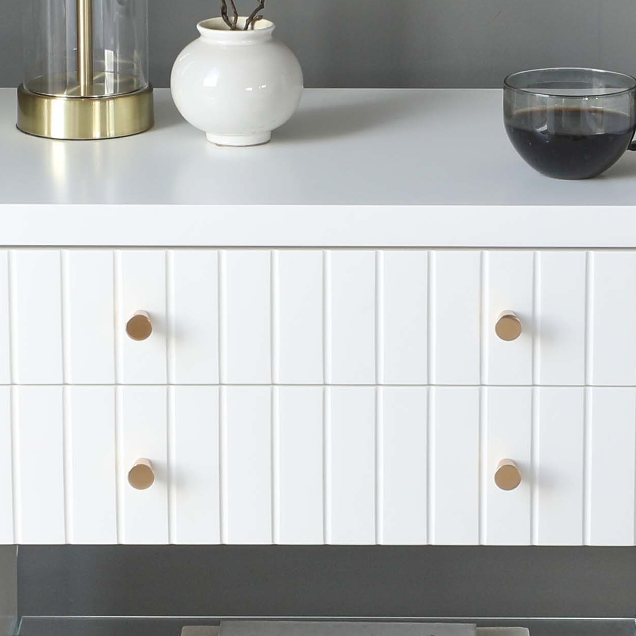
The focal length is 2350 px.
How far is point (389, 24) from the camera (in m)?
2.088
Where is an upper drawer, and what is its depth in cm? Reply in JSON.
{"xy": [326, 316], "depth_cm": 173.4}
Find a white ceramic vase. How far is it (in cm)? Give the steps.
Location: (237, 83)
Endpoints: (172, 70), (300, 95)
Apparent span = sqrt((300 - 172)^2 + (95 - 70)^2) = 130 px
Actual span ≈ 10.1 cm
Depth = focal length * actual span / apparent span = 2350 * 10.1 / 130 = 182.6 cm
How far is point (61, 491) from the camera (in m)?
1.774
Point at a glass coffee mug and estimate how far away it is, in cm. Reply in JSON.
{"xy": [578, 120], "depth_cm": 173.4}
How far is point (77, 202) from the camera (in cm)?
171.6
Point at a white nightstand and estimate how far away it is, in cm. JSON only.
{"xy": [324, 395], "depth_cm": 175.2}
